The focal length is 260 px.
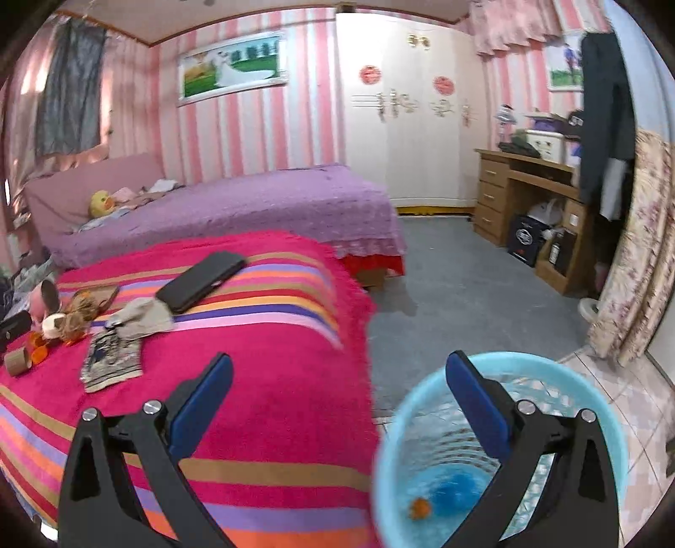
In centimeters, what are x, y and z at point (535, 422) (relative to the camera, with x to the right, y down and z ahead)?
(6.1, 4.5, 5.3)

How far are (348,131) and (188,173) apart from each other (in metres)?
1.954

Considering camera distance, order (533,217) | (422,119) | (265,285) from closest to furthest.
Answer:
(265,285)
(533,217)
(422,119)

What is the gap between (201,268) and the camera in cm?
37.7

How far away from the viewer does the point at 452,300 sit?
1.175 meters

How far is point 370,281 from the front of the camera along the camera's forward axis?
4.017ft

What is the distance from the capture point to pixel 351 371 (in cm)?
30.0

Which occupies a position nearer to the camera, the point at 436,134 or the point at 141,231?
the point at 141,231

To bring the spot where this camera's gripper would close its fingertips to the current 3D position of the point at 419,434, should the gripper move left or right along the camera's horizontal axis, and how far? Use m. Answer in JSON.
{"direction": "right", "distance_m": 0.080}

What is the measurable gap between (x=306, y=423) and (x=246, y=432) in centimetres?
4.8

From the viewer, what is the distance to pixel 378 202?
1.023 meters

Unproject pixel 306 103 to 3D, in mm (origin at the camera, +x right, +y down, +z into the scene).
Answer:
(-356, -1923, 2404)

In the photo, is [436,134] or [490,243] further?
[436,134]

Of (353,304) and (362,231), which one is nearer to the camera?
(353,304)

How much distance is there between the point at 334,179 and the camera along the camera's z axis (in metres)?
1.394

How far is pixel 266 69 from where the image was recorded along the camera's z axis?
6.953ft

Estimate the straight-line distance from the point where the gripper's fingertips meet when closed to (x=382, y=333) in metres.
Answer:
0.918

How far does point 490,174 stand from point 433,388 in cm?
207.8

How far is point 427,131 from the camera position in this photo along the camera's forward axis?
2.119 m

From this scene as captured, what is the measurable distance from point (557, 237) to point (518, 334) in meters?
0.828

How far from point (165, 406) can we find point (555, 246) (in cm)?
184.0

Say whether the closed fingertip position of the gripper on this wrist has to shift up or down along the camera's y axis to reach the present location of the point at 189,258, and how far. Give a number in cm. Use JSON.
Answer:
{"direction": "up", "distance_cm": 7.2}

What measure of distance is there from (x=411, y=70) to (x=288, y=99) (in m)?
1.360

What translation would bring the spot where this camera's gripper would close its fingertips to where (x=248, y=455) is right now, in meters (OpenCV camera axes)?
(-0.065, 0.091, 0.016)

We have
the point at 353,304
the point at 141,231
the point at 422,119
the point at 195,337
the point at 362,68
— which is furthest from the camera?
the point at 422,119

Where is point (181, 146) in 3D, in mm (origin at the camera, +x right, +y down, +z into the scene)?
(-1867, -1562, 2400)

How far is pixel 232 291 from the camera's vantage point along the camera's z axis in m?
0.342
